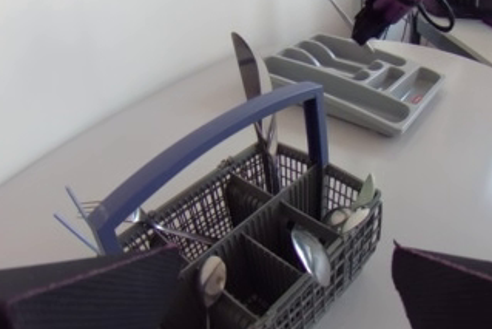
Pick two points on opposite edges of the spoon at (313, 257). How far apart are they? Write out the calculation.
True span ≈ 4.1 cm
Endpoints: (298, 227), (328, 287)
Apparent span = √((328 - 298)² + (287 - 227)²) = 67 px
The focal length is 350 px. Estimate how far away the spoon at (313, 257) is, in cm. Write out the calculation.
Depth = focal length · true span / apparent span = 350 · 4.1 / 67 = 21.4 cm
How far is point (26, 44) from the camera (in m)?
0.50
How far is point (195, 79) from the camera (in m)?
0.81
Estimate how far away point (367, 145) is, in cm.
56.7
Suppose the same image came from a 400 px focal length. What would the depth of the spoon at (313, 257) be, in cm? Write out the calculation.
Depth = focal length · true span / apparent span = 400 · 4.1 / 67 = 24.5 cm
